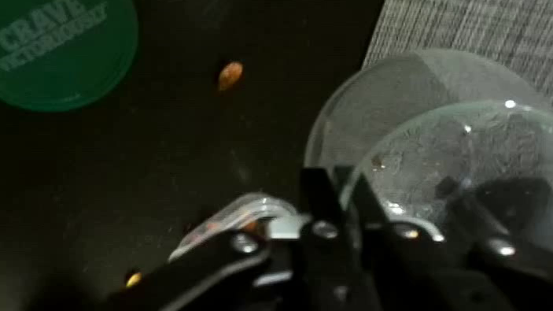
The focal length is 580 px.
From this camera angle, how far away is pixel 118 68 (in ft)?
0.97

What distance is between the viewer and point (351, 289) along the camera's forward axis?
10.1 centimetres

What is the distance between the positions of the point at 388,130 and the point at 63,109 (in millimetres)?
194

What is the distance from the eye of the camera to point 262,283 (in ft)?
0.40

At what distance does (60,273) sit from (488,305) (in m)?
0.32

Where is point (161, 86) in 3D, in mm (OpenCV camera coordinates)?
(-63, -38, 311)

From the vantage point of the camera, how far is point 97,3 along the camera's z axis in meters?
0.27

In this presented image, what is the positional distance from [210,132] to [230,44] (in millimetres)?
55

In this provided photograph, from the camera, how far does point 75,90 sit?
0.965 feet

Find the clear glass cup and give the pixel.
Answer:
(425, 94)

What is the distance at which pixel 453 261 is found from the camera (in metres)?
0.12

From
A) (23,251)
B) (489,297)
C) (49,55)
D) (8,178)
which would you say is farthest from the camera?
(23,251)

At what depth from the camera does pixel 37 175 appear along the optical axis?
0.32 meters

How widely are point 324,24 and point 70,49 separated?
0.14 m

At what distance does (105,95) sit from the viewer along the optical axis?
30.3 centimetres

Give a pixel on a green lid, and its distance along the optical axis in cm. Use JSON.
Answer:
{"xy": [42, 42], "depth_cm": 27.6}

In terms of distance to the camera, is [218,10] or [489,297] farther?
[218,10]

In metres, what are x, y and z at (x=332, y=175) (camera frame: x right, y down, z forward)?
(0.015, 0.006, 0.164)

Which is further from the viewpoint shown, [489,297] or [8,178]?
[8,178]
